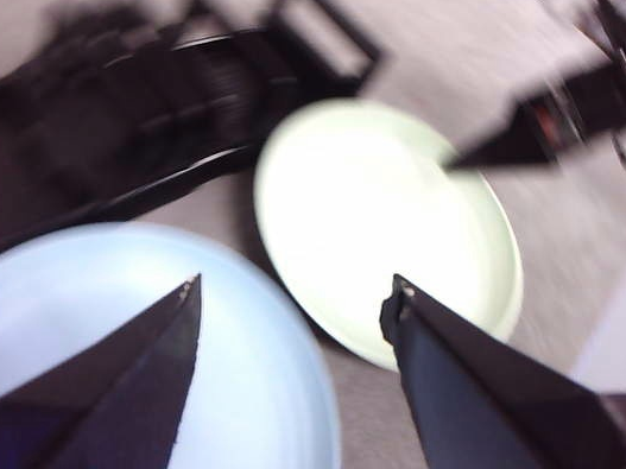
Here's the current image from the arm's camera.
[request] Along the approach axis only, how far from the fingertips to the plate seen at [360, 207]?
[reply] about 10.9 in
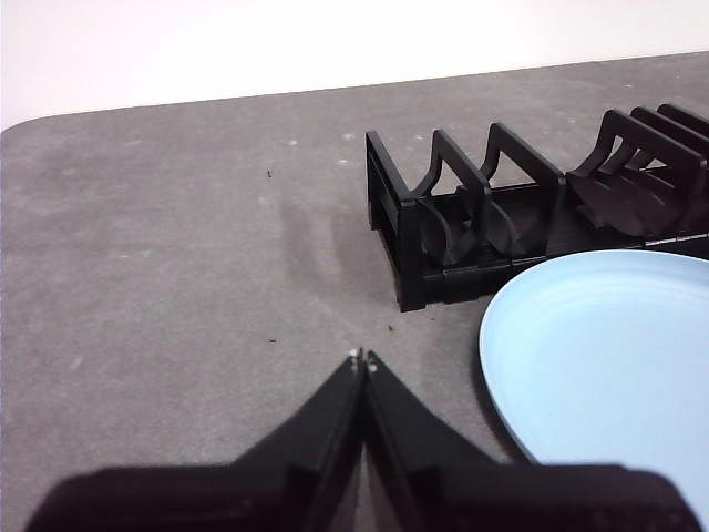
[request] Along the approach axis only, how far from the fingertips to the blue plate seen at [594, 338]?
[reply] about 6.3 in
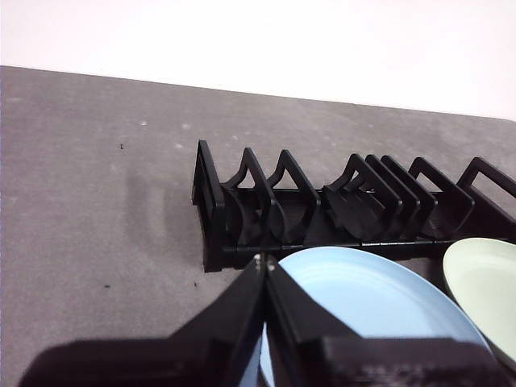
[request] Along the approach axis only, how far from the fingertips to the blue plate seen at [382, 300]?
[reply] about 7.8 in
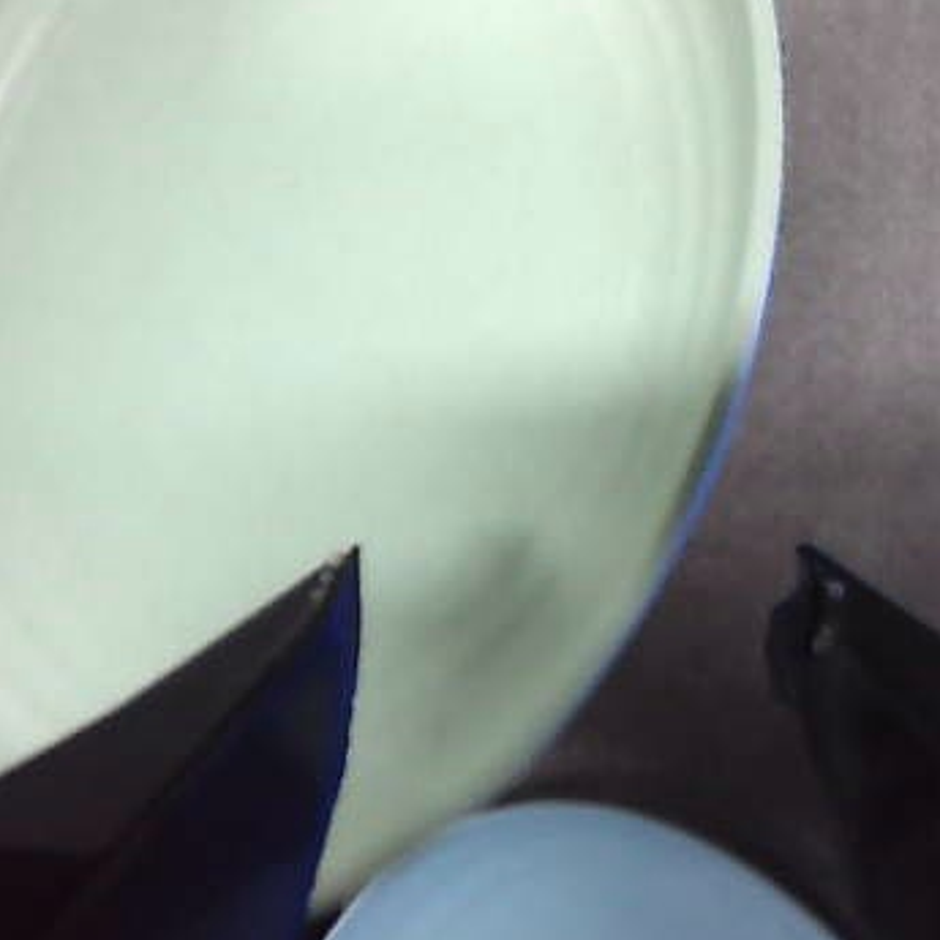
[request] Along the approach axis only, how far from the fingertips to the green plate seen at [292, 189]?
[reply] about 4.5 in
